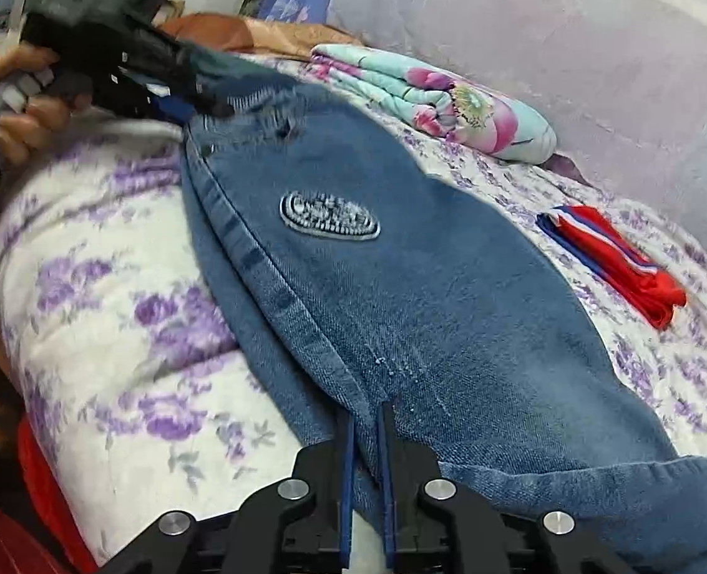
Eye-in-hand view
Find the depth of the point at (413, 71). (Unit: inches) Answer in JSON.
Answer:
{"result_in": 23}
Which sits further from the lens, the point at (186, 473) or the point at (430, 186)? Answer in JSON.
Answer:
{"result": "point at (430, 186)"}
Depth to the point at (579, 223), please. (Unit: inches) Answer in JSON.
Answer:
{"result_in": 18}
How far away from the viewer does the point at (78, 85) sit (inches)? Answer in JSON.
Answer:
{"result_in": 7}
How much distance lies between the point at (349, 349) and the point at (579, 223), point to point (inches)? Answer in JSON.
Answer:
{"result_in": 19}
